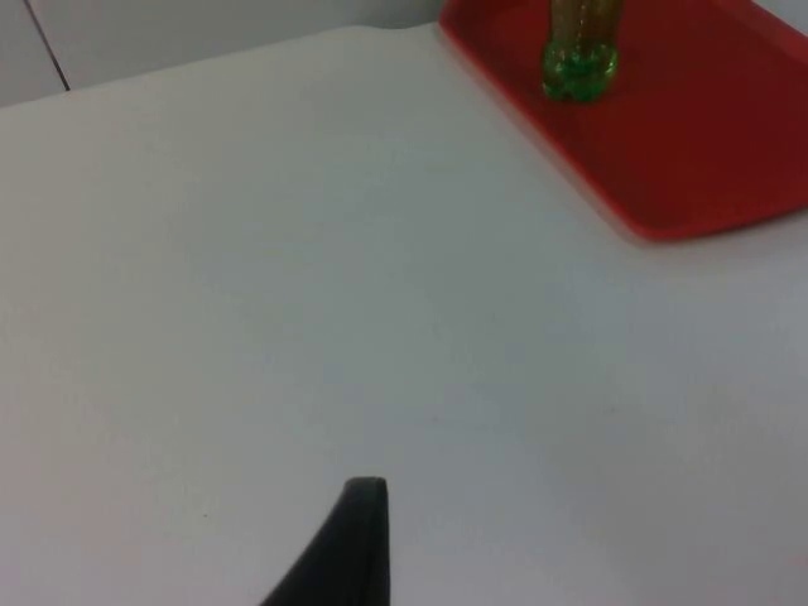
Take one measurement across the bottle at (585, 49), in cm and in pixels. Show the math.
Actual size ~ 5.7 cm
Edges: (544, 46), (616, 52)
Apparent size = sqrt((616 - 544)**2 + (52 - 46)**2) = 72 px
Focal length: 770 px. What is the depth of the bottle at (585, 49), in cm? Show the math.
Distance = focal length * actual size / apparent size = 770 * 5.7 / 72 = 61.0 cm
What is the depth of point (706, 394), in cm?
45.9
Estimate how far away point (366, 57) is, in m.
0.709
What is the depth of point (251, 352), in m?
0.499
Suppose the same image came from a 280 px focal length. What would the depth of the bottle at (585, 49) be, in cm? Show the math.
Distance = focal length * actual size / apparent size = 280 * 5.7 / 72 = 22.2 cm
